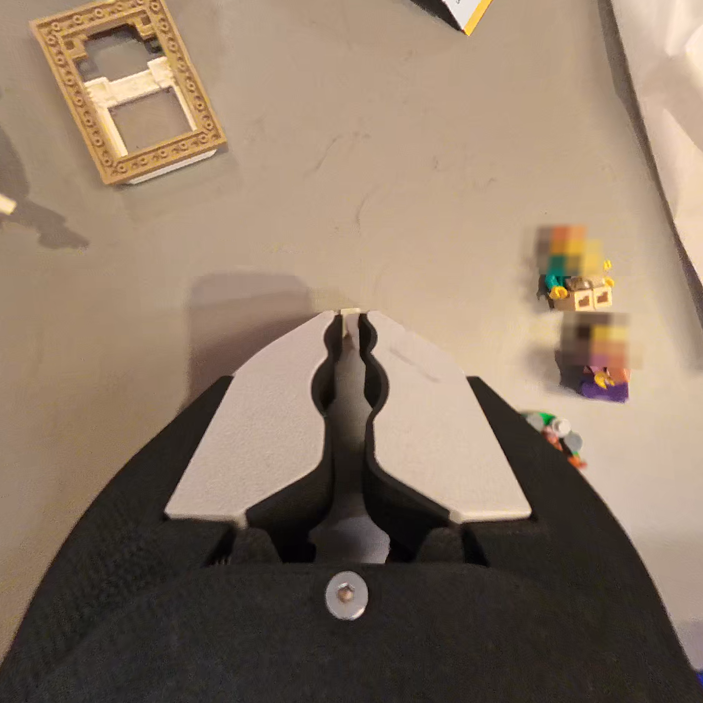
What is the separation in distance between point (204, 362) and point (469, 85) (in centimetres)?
16.6

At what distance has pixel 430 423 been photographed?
83mm

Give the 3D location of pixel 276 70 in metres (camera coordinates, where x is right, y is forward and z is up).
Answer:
(-0.032, 0.152, 0.120)

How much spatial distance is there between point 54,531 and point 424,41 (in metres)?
0.250

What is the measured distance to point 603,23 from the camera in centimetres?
16.5

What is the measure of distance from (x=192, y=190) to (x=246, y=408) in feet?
0.358

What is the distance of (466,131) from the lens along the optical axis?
159 mm

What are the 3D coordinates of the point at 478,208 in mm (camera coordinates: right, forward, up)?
(55, 159, 63)

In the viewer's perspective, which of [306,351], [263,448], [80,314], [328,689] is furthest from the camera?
[80,314]

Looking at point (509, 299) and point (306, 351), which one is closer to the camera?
point (306, 351)

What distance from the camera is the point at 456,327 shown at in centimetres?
15.7

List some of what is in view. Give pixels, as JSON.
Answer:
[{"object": "small white brick", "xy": [350, 312]}]

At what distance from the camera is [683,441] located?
0.163 m

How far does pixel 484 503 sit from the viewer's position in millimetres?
66

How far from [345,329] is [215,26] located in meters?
0.138

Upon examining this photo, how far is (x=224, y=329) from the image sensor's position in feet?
0.489

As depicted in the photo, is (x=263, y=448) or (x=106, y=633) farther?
(x=263, y=448)

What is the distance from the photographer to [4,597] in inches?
5.50
